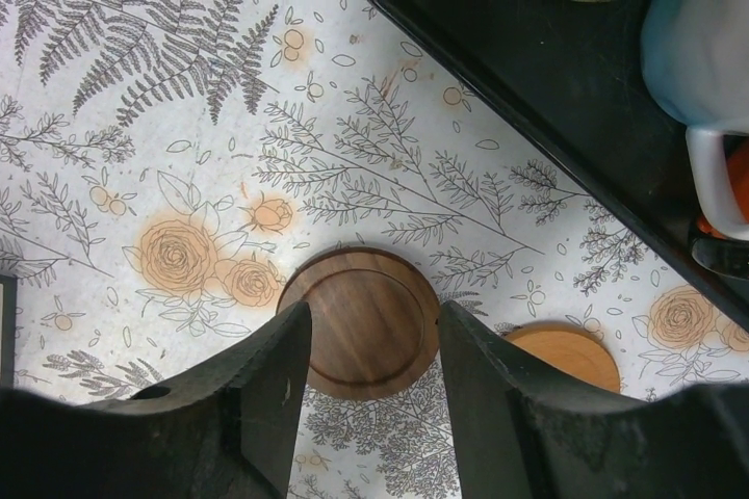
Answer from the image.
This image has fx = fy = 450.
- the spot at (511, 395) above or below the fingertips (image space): Below
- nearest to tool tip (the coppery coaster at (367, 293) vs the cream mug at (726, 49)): The coppery coaster
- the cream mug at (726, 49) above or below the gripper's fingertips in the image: Above
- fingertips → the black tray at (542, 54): 14.9 centimetres
